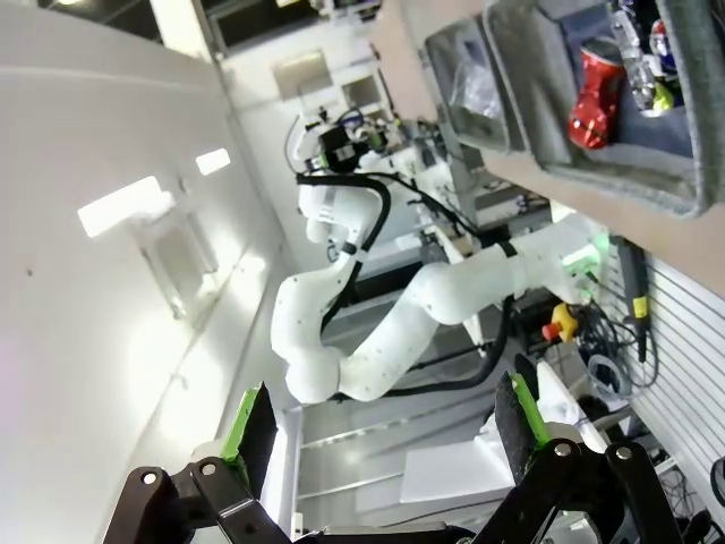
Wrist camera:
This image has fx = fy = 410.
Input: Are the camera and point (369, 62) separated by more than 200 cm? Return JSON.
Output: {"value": true}
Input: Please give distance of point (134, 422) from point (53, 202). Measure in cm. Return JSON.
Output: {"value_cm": 118.0}
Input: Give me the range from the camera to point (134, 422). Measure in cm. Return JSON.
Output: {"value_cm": 177.2}
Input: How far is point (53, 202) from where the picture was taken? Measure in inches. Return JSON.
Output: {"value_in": 65.0}
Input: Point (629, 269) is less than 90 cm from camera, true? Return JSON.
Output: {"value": true}
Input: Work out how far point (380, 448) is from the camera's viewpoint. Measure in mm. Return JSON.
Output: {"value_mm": 3560}
